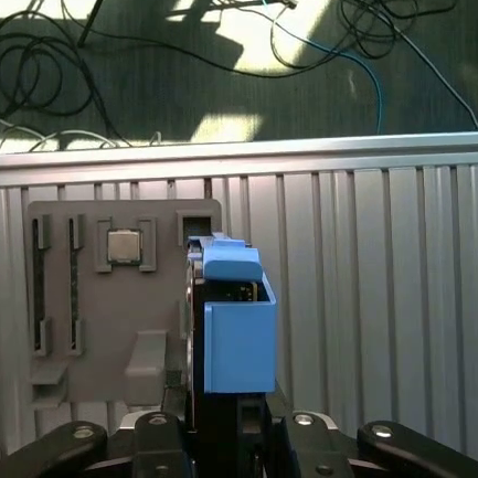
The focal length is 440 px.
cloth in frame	no
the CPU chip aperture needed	1.3 inches
